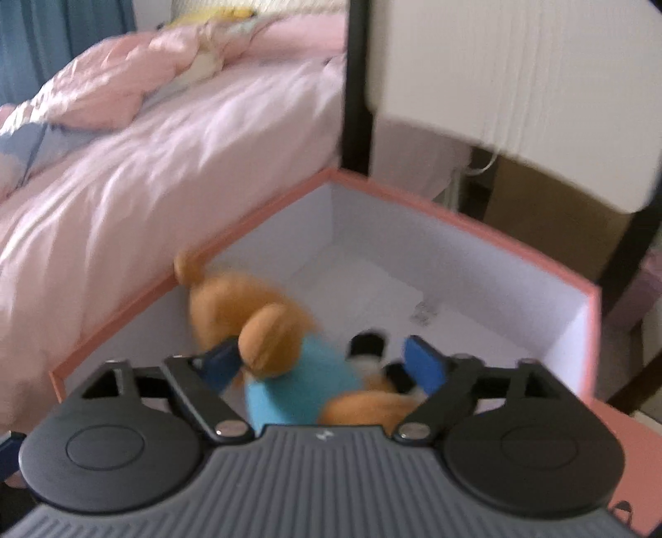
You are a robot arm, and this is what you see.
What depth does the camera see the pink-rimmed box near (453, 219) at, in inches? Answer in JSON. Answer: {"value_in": 10.4}
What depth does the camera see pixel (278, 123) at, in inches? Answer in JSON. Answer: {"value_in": 12.1}
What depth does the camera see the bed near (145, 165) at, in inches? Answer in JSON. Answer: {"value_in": 9.8}
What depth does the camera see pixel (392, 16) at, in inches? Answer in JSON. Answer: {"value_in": 8.3}
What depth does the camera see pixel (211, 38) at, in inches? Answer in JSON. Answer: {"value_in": 24.8}
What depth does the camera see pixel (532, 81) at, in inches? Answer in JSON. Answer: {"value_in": 6.8}
